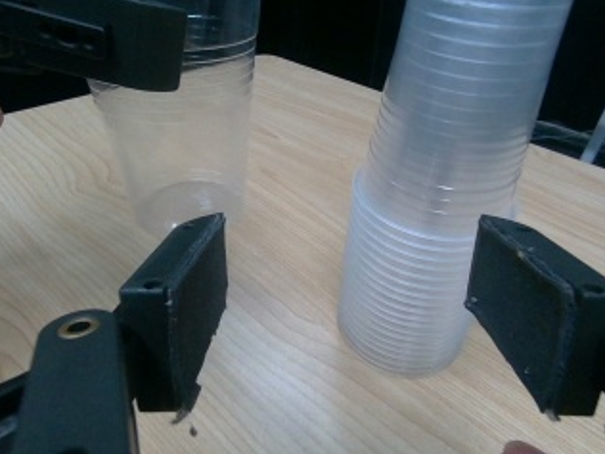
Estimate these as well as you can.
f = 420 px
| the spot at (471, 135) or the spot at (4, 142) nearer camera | The spot at (471, 135). |
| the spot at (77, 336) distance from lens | 0.07 m. |
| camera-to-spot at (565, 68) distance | 1.83 m. |
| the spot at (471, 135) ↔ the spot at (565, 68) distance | 2.14 m. |
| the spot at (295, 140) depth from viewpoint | 0.42 m. |
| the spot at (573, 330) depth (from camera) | 0.07 m. |
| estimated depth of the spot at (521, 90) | 0.13 m. |
